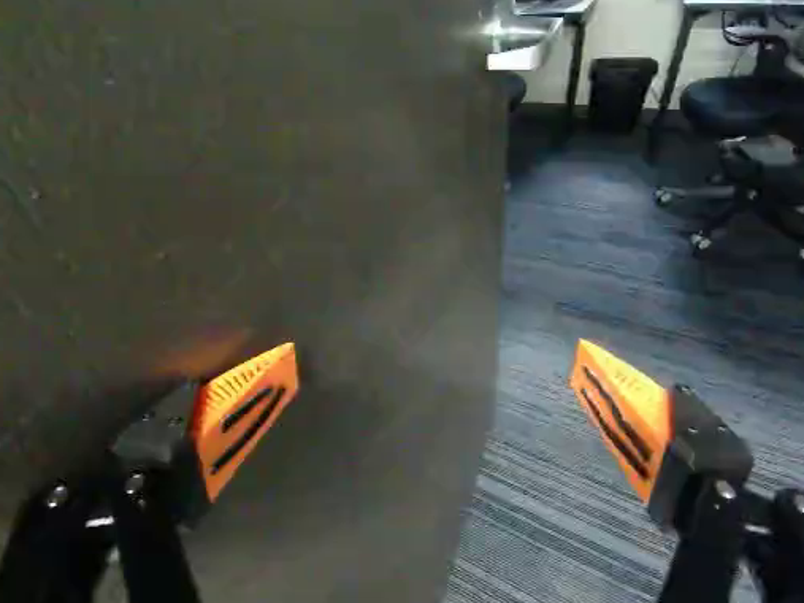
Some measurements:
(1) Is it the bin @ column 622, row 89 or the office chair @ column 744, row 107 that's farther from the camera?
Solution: the bin
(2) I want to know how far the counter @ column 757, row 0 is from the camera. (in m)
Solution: 1.63 meters
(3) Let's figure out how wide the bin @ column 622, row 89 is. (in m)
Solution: 0.32 meters
